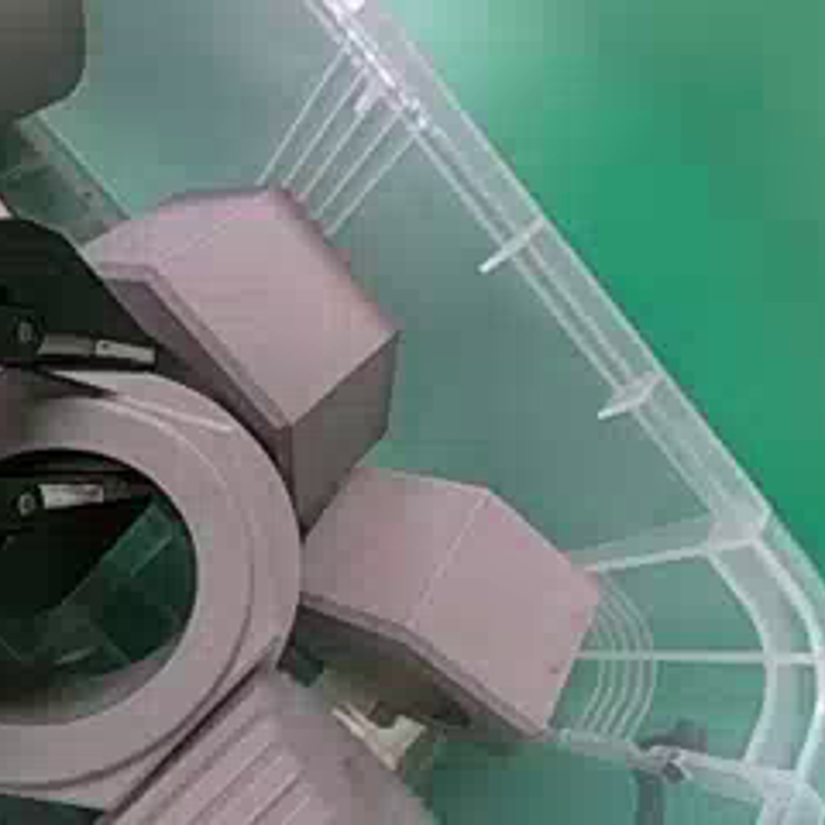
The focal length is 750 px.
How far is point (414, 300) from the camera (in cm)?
21.0
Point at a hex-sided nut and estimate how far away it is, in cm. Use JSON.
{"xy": [221, 266], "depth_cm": 18.6}
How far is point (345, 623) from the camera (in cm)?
20.8
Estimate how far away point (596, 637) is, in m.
0.255
